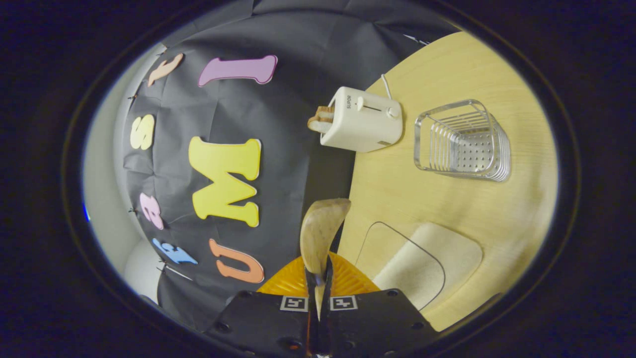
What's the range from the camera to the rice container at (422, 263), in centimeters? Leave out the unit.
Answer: 23.1
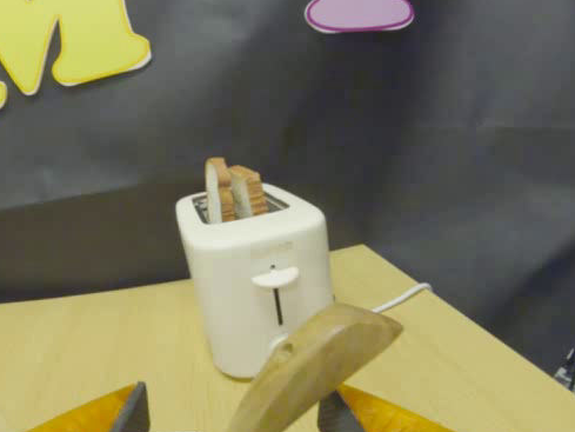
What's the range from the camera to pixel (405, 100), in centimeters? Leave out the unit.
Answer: 51.4
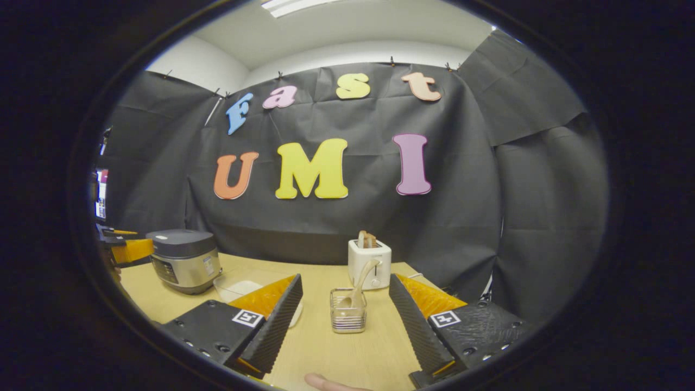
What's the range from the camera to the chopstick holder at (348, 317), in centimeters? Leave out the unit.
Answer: 30.5
